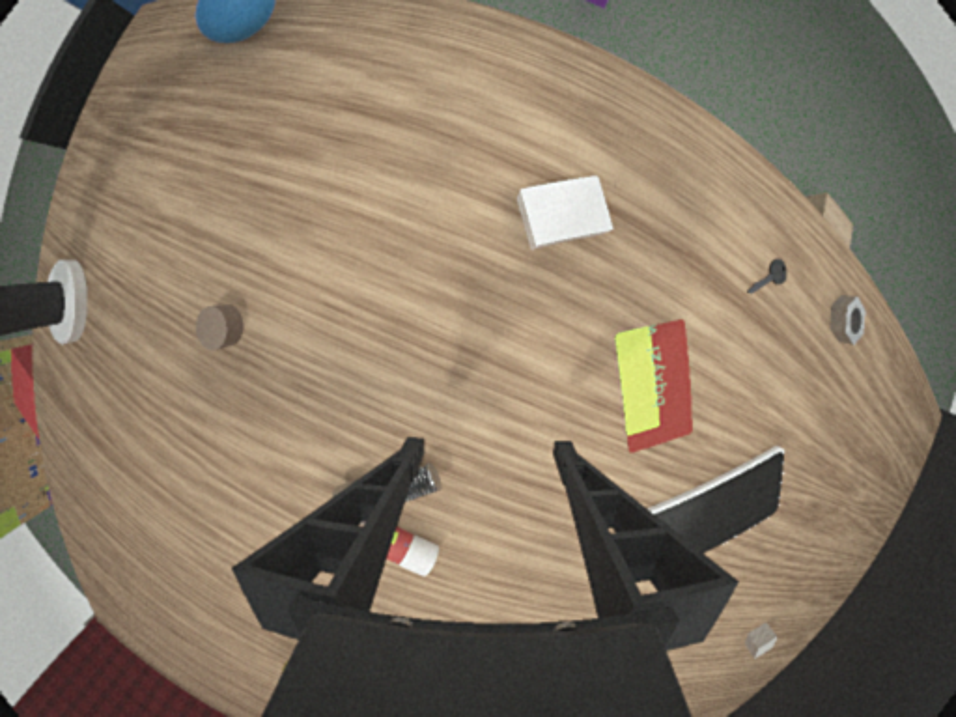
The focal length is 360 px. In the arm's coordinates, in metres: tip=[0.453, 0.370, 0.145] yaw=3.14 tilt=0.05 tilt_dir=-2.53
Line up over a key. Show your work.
Key: at (773, 275)
Spot straight below the gripper: (486, 414)
Gap right in the picture ~ 0.221 m
Gap up in the picture ~ 0.103 m
Picture right, in the arm's axes = (cos(yaw), sin(yaw)) = (cos(3.14), sin(3.14)) = (-1.000, 0.002)
Picture up, in the arm's axes = (-sin(yaw), cos(yaw)) = (-0.002, -1.000)
Move = gap right * picture right + gap up * picture up = 0.221 * (-1.000, 0.002) + 0.103 * (-0.002, -1.000) = (-0.221, -0.103) m
Target = tip + move = (0.453, 0.370) + (-0.221, -0.103) = (0.232, 0.267) m
Length of the move = sqrt((-0.221)**2 + (-0.103)**2) = 0.244 m
Lined up before moving (within 0.02 m)? 0.244 >= 0.02, so no
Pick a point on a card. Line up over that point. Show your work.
Card: at (656, 383)
Spot straight below the gripper: (486, 414)
Gap right in the picture ~ 0.115 m
Gap up in the picture ~ 0.020 m
Picture right, in the arm's axes = (cos(yaw), sin(yaw)) = (cos(3.14), sin(3.14)) = (-1.000, 0.002)
Picture up, in the arm's axes = (-sin(yaw), cos(yaw)) = (-0.002, -1.000)
Move = gap right * picture right + gap up * picture up = 0.115 * (-1.000, 0.002) + 0.020 * (-0.002, -1.000) = (-0.115, -0.020) m
Target = tip + move = (0.453, 0.370) + (-0.115, -0.020) = (0.338, 0.350) m
Length of the move = sqrt((-0.115)**2 + (-0.020)**2) = 0.117 m
Lined up before moving (within 0.02 m)? 0.117 >= 0.02, so no
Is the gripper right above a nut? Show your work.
Nut: at (841, 320)
Spot straight below the gripper: (486, 414)
Gap right in the picture ~ 0.314 m
Gap up in the picture ~ 0.075 m
Picture right, in the arm's axes = (cos(yaw), sin(yaw)) = (cos(3.14), sin(3.14)) = (-1.000, 0.002)
Picture up, in the arm's axes = (-sin(yaw), cos(yaw)) = (-0.002, -1.000)
Move = gap right * picture right + gap up * picture up = 0.314 * (-1.000, 0.002) + 0.075 * (-0.002, -1.000) = (-0.314, -0.074) m
Target = tip + move = (0.453, 0.370) + (-0.314, -0.074) = (0.139, 0.296) m
Length of the move = sqrt((-0.314)**2 + (-0.074)**2) = 0.323 m
Lined up (within 0.02 m)? 0.323 >= 0.02, so no
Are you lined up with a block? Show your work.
Block: at (564, 211)
Spot straight below the gripper: (486, 414)
Gap right in the picture ~ 0.042 m
Gap up in the picture ~ 0.123 m
Picture right, in the arm's axes = (cos(yaw), sin(yaw)) = (cos(3.14), sin(3.14)) = (-1.000, 0.002)
Picture up, in the arm's axes = (-sin(yaw), cos(yaw)) = (-0.002, -1.000)
Move = gap right * picture right + gap up * picture up = 0.042 * (-1.000, 0.002) + 0.123 * (-0.002, -1.000) = (-0.042, -0.123) m
Target = tip + move = (0.453, 0.370) + (-0.042, -0.123) = (0.411, 0.247) m
Length of the move = sqrt((-0.042)**2 + (-0.123)**2) = 0.130 m
Lined up (within 0.02 m)? 0.130 >= 0.02, so no
